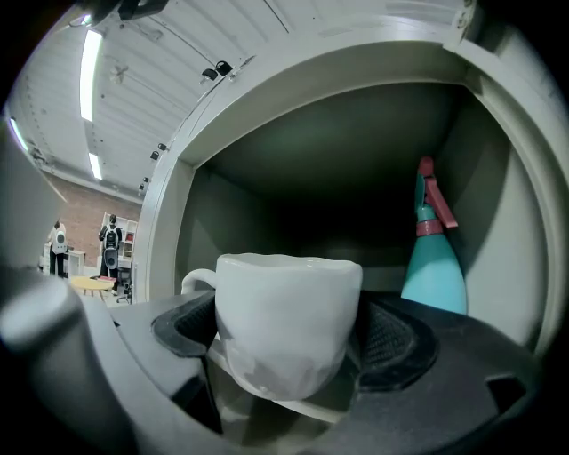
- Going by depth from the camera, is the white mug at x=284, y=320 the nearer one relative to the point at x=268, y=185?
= Yes.
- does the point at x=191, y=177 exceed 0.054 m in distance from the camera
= Yes.
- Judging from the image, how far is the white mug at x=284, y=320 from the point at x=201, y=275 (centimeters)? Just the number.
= 6.7
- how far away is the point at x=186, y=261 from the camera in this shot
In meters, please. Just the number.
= 0.148
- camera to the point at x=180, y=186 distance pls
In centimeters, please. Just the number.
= 12.3
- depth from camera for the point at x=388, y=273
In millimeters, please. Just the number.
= 303
